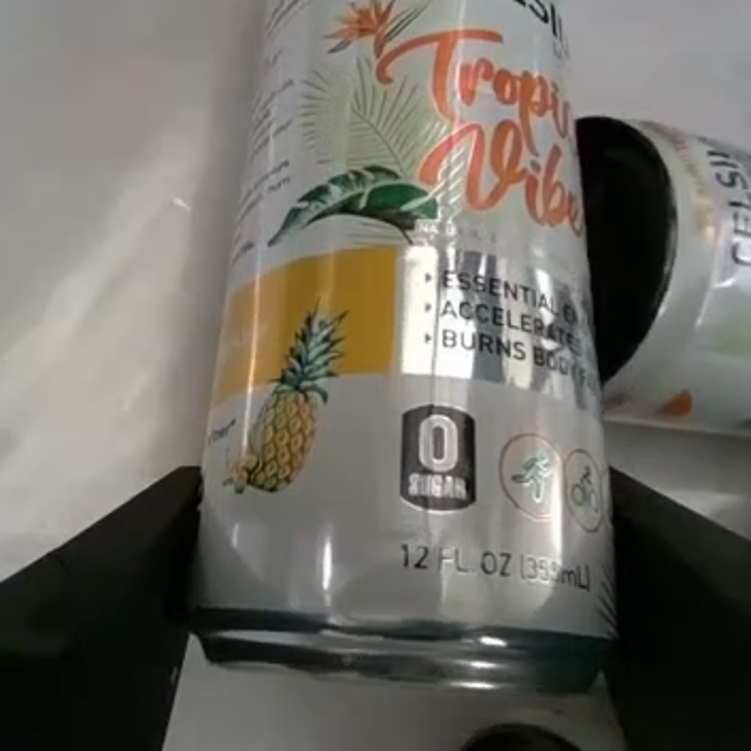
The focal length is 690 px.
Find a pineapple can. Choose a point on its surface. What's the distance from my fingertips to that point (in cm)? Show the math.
Where the fingertips would meet: at (367, 495), depth ≈ 11.0 cm
Pineapple can: at (403, 349), depth ≈ 8.4 cm
Ahead = object depth - fingertip depth = 8.4 - 11.0 = -2.6 cm
Right of the fingertips ≈ 0.2 cm
Down from the fingertips ≈ -2.2 cm
Straight-line distance = sqrt(ahead^2 + right^2 + down^2) = sqrt((-2.6)^2 + 0.2^2 + (-2.2)^2) = 3.4 cm
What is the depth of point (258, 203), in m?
0.105
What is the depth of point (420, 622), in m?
0.073
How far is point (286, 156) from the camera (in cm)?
10.3
